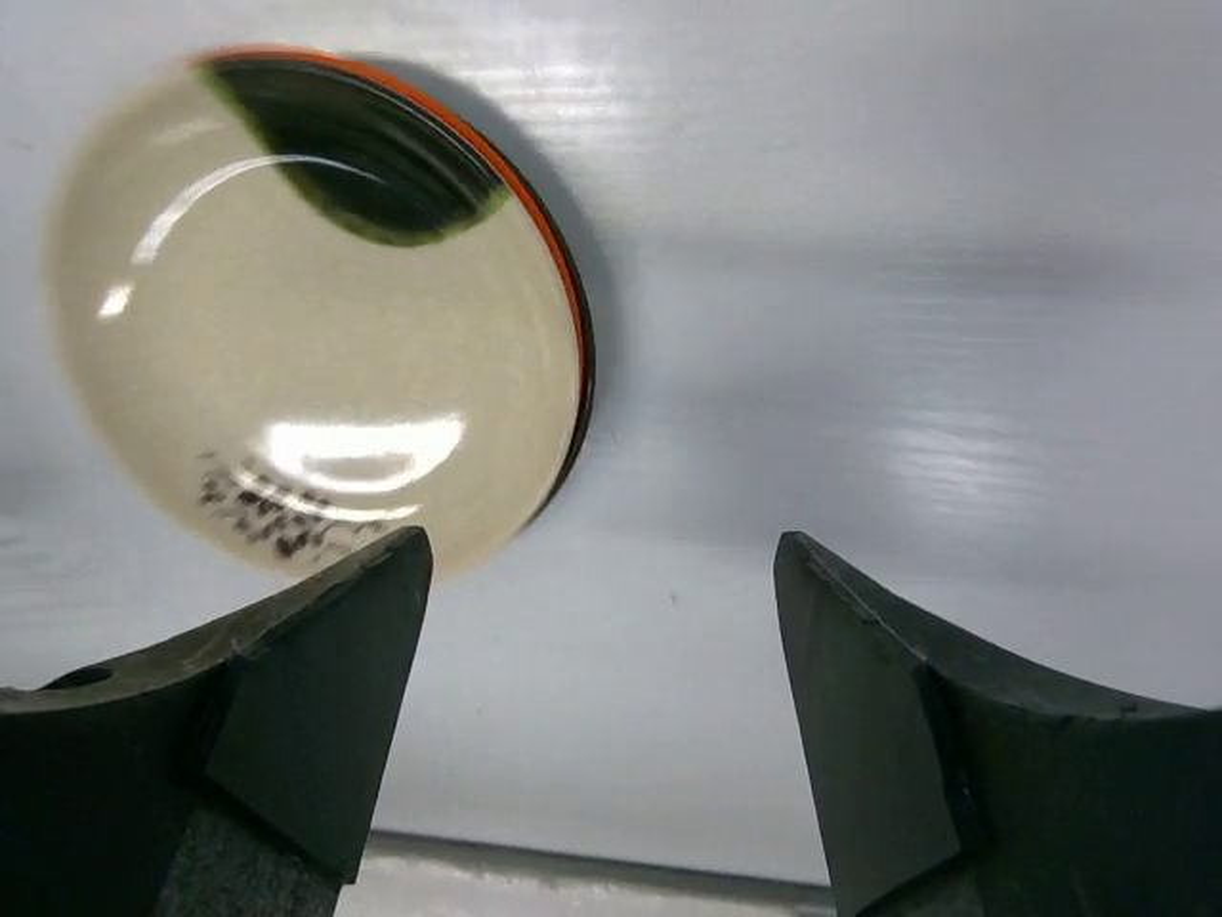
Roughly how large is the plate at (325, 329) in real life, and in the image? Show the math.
Actual size ≈ 16.3 cm
Edges: (140, 94), (500, 545)
Size in the image = √((500 − 140)² + (545 − 94)²) = 577 px
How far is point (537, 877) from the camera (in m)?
0.33
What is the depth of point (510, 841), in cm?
32.2
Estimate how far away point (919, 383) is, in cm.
21.9
